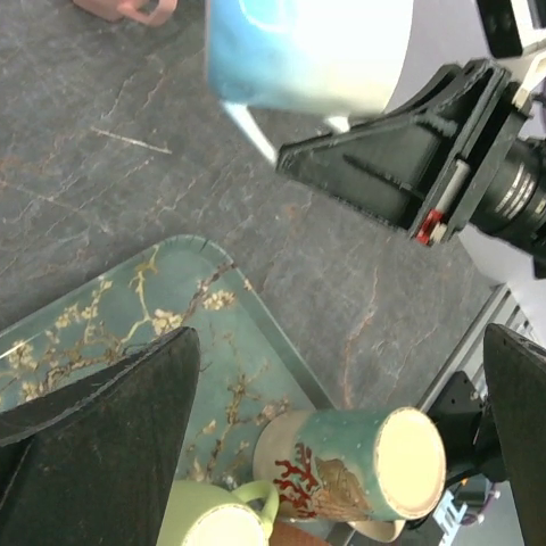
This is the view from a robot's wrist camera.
Operator: In the camera image, which way should you not move to go from the green mug near (208,514) toward the teal coral-print mug near (353,463), right or left?
Robot: left
Operator: Compared with the green mug near (208,514), which side edge of the frame is the teal coral-print mug near (353,463) farther from, left or right?
Robot: left
